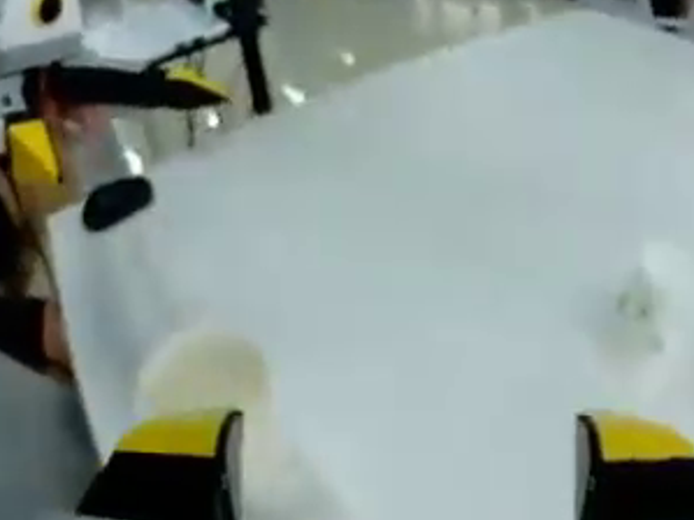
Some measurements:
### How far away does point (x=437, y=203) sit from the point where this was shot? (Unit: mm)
492

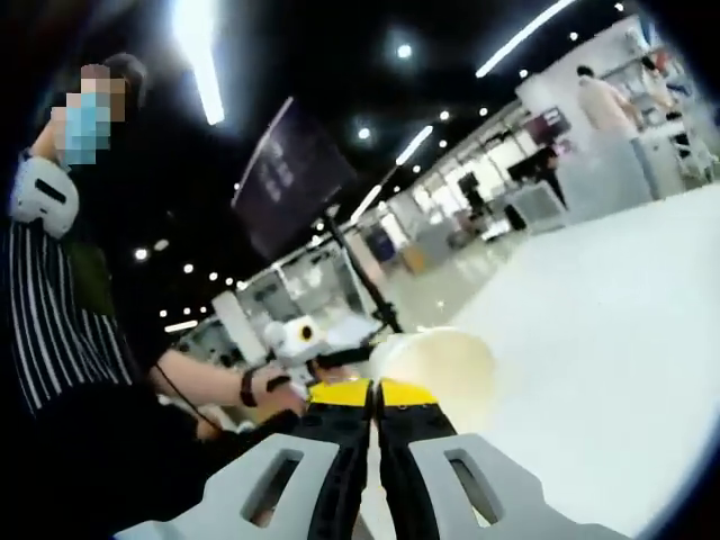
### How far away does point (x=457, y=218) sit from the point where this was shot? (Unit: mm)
5530

